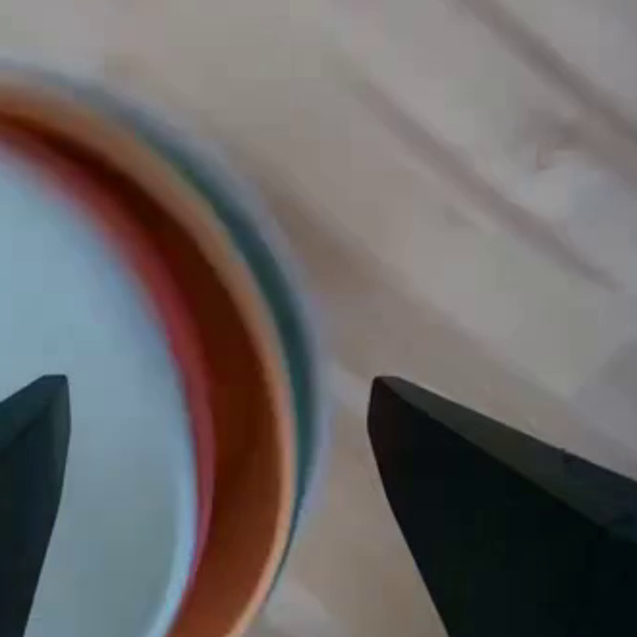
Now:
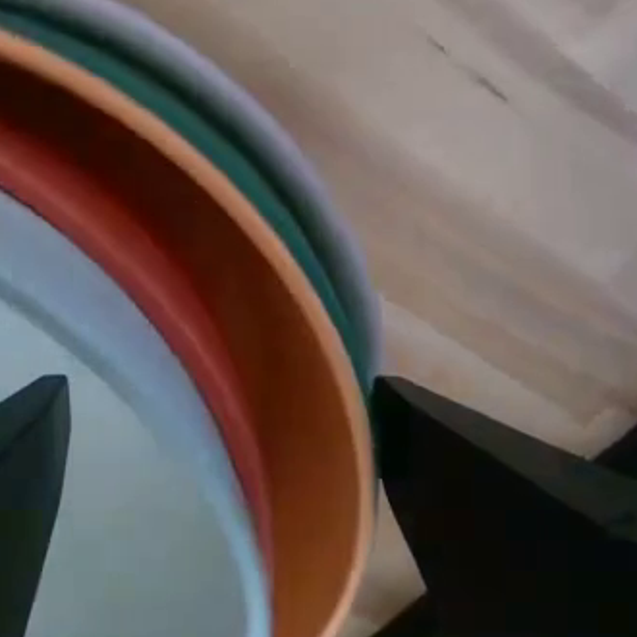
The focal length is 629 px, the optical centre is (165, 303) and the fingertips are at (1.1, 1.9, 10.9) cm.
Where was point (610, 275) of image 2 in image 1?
[573, 391]
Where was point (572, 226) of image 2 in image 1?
[537, 346]
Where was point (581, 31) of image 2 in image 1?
[525, 186]
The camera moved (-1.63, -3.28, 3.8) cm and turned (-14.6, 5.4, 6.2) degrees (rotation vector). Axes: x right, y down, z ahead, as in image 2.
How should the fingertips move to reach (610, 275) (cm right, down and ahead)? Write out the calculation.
In image 1: (573, 391)
Lens distortion: small
Without the rotation = (573, 391) rotated by (14.6, -5.4, -6.2) degrees = (493, 190)
Parallax in x = 493 - 610 = -117 px
Pixels from centre = 493 - 165 = 328 px
Depth = (focal length * move right - pixels from centre * move ahead) / parallax = (629 * (-1.63) - 328 * 3.8) / (-117) = (-1025.27 - 1246.4) / (-117) = -2271.67 / (-117) = 19.4 cm
Right of the camera ≈ 13.9 cm
Down from the camera ≈ -0.9 cm
From the fingertips = (right, down, depth) - fingertips = (13.9, -0.9, 19.4) - (1.1, 1.9, 10.9) = (12.8, -2.8, 8.5) cm
Between the fingers? no
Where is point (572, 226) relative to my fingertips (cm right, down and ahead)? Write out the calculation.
In image 1: (537, 346)
Lens distortion: small
Without the rotation = (537, 346) rotated by (14.6, -5.4, -6.2) degrees = (462, 150)
Parallax in x = 462 - 572 = -110 px
Pixels from centre = 462 - 165 = 297 px
Depth = (focal length * move right - pixels from centre * move ahead) / parallax = (629 * (-1.63) - 297 * 3.8) / (-110) = (-1025.27 - 1128.6) / (-110) = -2153.87 / (-110) = 19.6 cm
Right of the camera = (x - centre x) * depth / focal length = (572 - 165) * 19.6 / 629 = 12.7 cm
Down from the camera = (y - centre y) * depth / focal length = (226 - 303) * 19.6 / 629 = -2.4 cm
From the fingertips = (right, down, depth) - fingertips = (12.7, -2.4, 19.6) - (1.1, 1.9, 10.9) = (11.6, -4.3, 8.7) cm
Between the fingers? no
